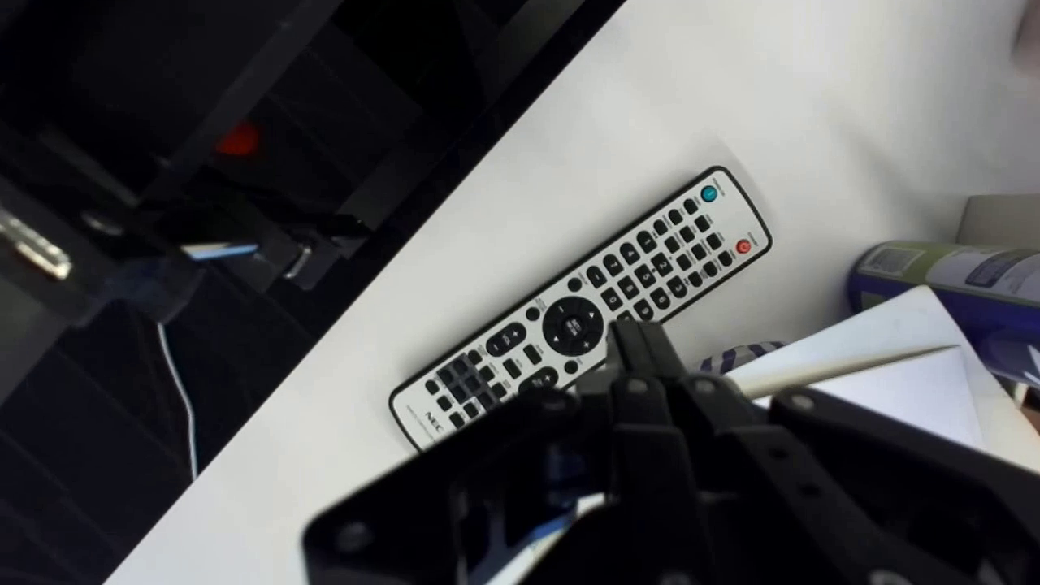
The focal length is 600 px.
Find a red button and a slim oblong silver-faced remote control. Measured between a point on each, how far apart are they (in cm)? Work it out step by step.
Red button: at (743, 247), depth ≈ 30.0 cm
Slim oblong silver-faced remote control: at (578, 314), depth ≈ 30.5 cm
Offset across the image ≈ 8.9 cm
Depth offset = 30.5 − 30.0 = 0.5 cm
Distance = √(offset across the image² + depth offset²) = √(8.9² + 0.5²) = 8.9 cm
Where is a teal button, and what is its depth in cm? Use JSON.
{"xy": [708, 193], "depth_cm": 29.7}
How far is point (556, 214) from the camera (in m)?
0.305
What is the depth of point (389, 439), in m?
0.320
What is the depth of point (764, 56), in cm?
29.9
